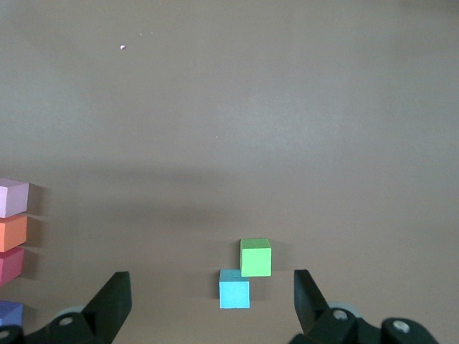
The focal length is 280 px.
How much farther forward along the gripper's axis is the green cube seen at (255, 250) than the fingertips? Answer in a sentence. Answer: Only counting the approach direction, the green cube seen at (255, 250) is forward of the fingertip plane by 379mm.
How much farther forward along the gripper's axis is the light blue cube seen at (234, 286) than the fingertips? Answer in a sentence. Answer: Only counting the approach direction, the light blue cube seen at (234, 286) is forward of the fingertip plane by 379mm.
On which side, left or right, of the fingers is the green cube seen at (255, 250)? Answer in a sentence. Answer: In this image, the green cube seen at (255, 250) sits on the gripper's right.
My fingers vs the light blue cube seen at (234, 286): how far apart, left to right? Answer in a sentence. Answer: Centering the tool tip on the light blue cube seen at (234, 286) calls for a sideways translation of 22mm to the right.
up or down, gripper frame, gripper line to the light blue cube seen at (234, 286), how far
Answer in a sentence. Answer: To line the gripper up with the light blue cube seen at (234, 286) in its own frame, it must move 217mm down.
